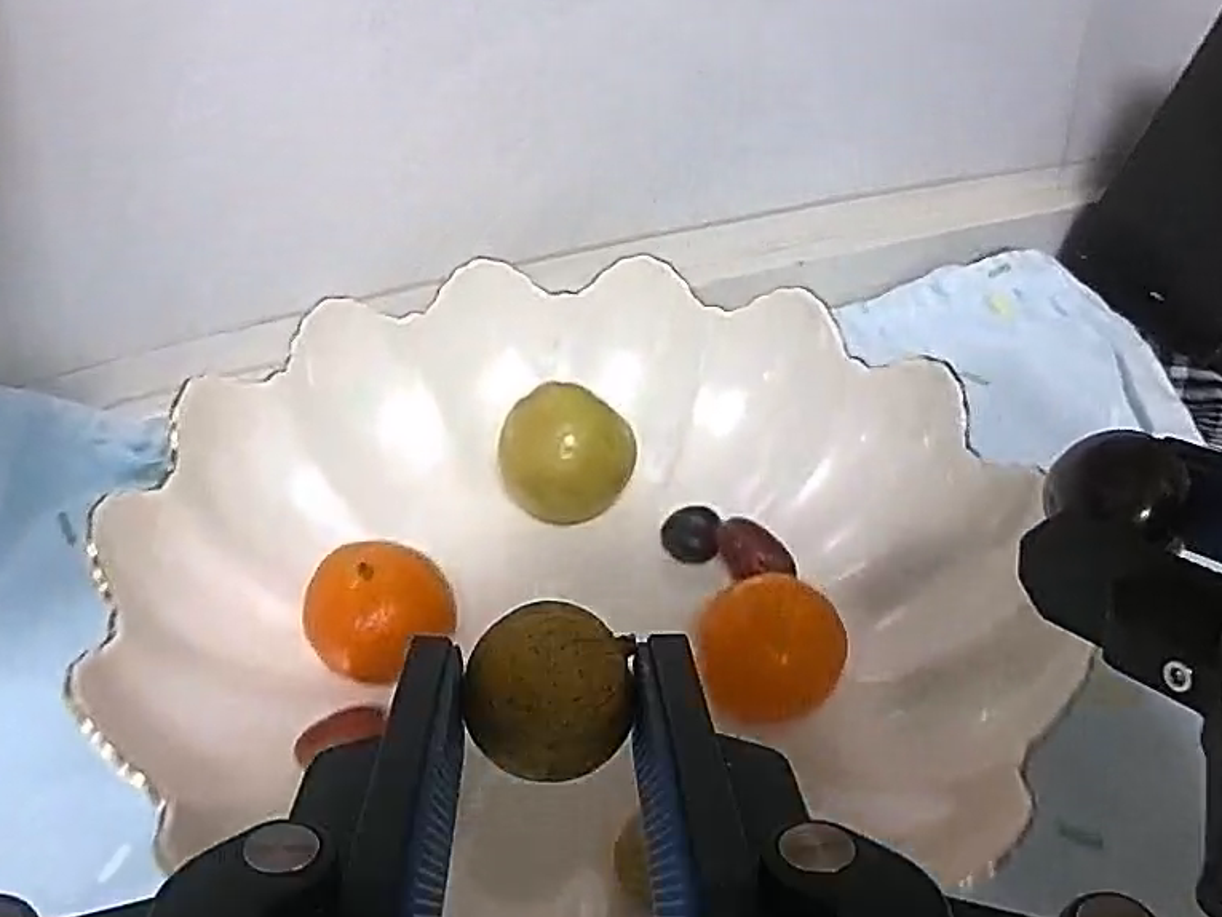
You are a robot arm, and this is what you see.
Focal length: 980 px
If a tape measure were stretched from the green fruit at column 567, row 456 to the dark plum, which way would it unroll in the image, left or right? Right
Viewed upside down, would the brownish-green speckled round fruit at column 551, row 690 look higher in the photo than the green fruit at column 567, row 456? Yes
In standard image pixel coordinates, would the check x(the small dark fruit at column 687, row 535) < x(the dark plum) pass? Yes
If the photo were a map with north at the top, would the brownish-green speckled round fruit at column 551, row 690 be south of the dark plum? Yes
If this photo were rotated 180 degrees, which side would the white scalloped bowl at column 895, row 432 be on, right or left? Left
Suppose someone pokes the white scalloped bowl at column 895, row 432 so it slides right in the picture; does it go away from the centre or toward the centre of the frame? Away from the centre
